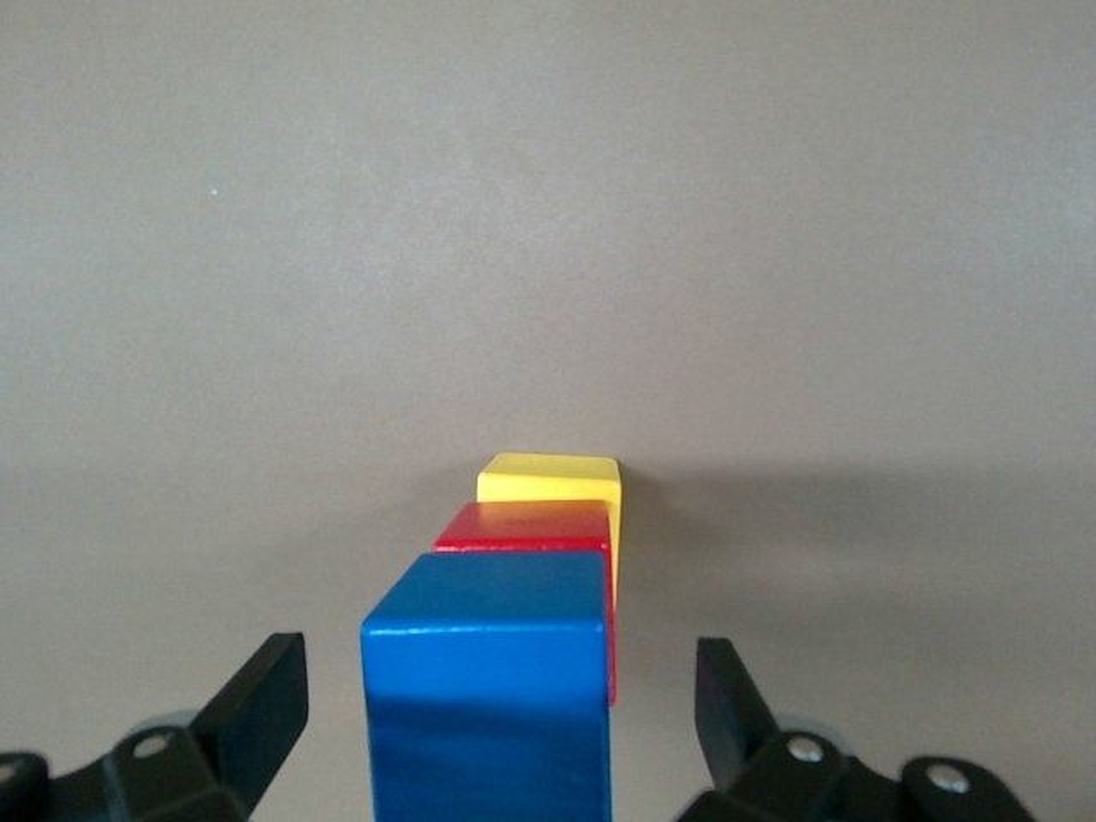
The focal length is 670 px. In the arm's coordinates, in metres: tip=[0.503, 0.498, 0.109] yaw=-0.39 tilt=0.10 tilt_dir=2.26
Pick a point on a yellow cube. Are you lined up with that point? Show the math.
Yellow cube: pixel (511, 478)
Spot straight below the gripper: (508, 654)
Offset right in the picture ≈ -0.008 m
Offset up in the picture ≈ 0.033 m
Picture right, in the arm's axes = (cos(yaw), sin(yaw)) = (cos(-0.39), sin(-0.39)) = (0.925, -0.380)
Picture up, in the arm's axes = (-sin(yaw), cos(yaw)) = (0.380, 0.925)
Move = offset right * picture right + offset up * picture up = -0.008 * (0.925, -0.380) + 0.033 * (0.380, 0.925) = (0.005, 0.034) m
Goal = tip + move = (0.503, 0.498) + (0.005, 0.034) = (0.508, 0.532) m
Length of the move = sqrt(0.005^2 + 0.034^2) = 0.034 m
Lined up (within 0.02 m)? 0.034 >= 0.02, so no
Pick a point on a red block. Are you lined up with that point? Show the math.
Red block: pixel (545, 523)
Spot straight below the gripper: (508, 654)
Offset right in the picture ≈ 0.006 m
Offset up in the picture ≈ 0.026 m
Picture right, in the arm's axes = (cos(yaw), sin(yaw)) = (cos(-0.39), sin(-0.39)) = (0.925, -0.380)
Picture up, in the arm's axes = (-sin(yaw), cos(yaw)) = (0.380, 0.925)
Move = offset right * picture right + offset up * picture up = 0.006 * (0.925, -0.380) + 0.026 * (0.380, 0.925) = (0.015, 0.022) m
Goal = tip + move = (0.503, 0.498) + (0.015, 0.022) = (0.518, 0.520) m
Length of the move = sqrt(0.015^2 + 0.022^2) = 0.027 m
Lined up (within 0.02 m)? 0.027 >= 0.02, so no
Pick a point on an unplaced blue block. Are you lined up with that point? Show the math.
Unplaced blue block: pixel (485, 643)
Spot straight below the gripper: (508, 654)
Offset right in the picture ≈ 0.000 m
Offset up in the picture ≈ 0.017 m
Picture right, in the arm's axes = (cos(yaw), sin(yaw)) = (cos(-0.39), sin(-0.39)) = (0.925, -0.380)
Picture up, in the arm's axes = (-sin(yaw), cos(yaw)) = (0.380, 0.925)
Move = offset right * picture right + offset up * picture up = 0.000 * (0.925, -0.380) + 0.017 * (0.380, 0.925) = (0.006, 0.016) m
Goal = tip + move = (0.503, 0.498) + (0.006, 0.016) = (0.509, 0.514) m
Length of the move = sqrt(0.006^2 + 0.016^2) = 0.017 m
Lined up (within 0.02 m)? 0.017 < 0.02, so yes
